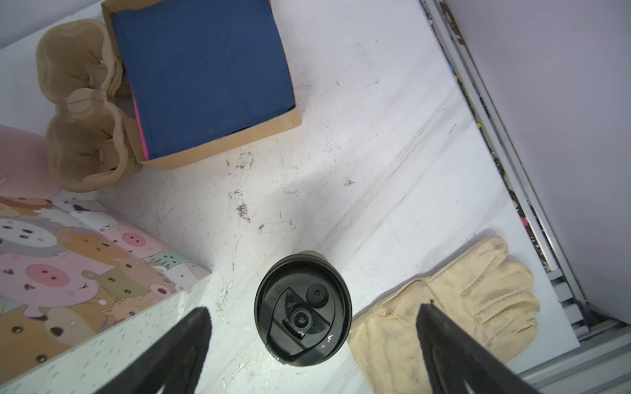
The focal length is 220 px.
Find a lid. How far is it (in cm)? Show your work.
Position in the image: (303, 309)
Edges: (258, 332), (347, 288)
Size in pixels = sqrt((347 - 258)^2 + (332 - 288)^2) = 99 px
Physical size: about 8.1 cm
Depth = focal length * physical size / size in pixels = 220 * 8.1 / 99 = 18.0 cm
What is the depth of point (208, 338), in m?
0.096
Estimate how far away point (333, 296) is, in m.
0.188
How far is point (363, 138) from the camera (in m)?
0.316
